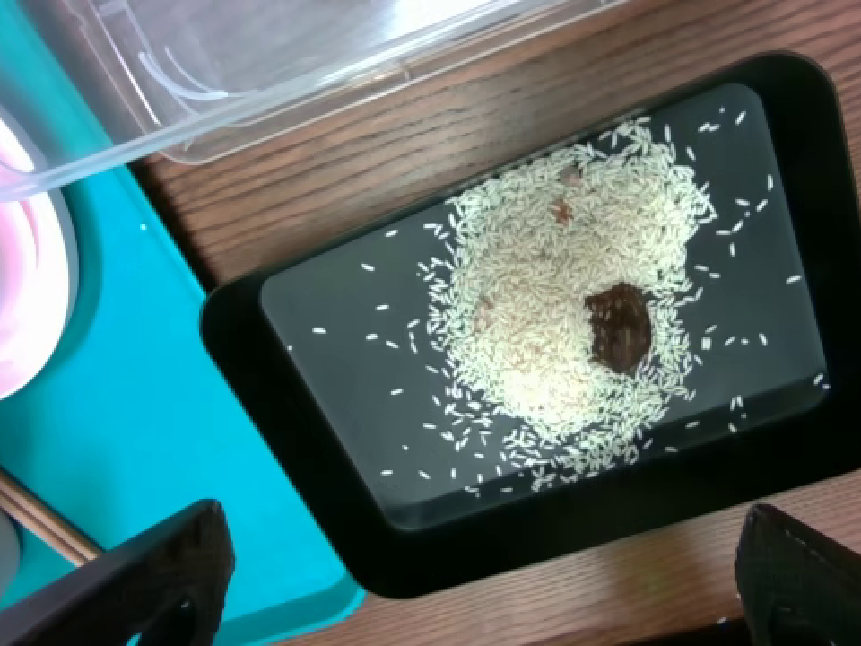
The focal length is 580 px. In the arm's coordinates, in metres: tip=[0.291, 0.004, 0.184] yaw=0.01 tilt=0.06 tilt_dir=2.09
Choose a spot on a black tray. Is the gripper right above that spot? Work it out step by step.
Black tray: at (424, 537)
Where the gripper would land: (495, 244)
Error right in the picture ≈ -0.039 m
Error up in the picture ≈ -0.171 m
Picture right, in the arm's axes = (cos(yaw), sin(yaw)) = (cos(0.01), sin(0.01)) = (1.000, 0.010)
Picture up, in the arm's axes = (-sin(yaw), cos(yaw)) = (-0.010, 1.000)
Move = error right * picture right + error up * picture up = -0.039 * (1.000, 0.010) + (-0.171) * (-0.010, 1.000) = (-0.037, -0.171) m
New position = tip + move = (0.291, 0.004) + (-0.037, -0.171) = (0.254, -0.167) m
Length of the move = sqrt((-0.037)^2 + (-0.171)^2) = 0.175 m
Lined up (within 0.02 m)? 0.175 >= 0.02, so no
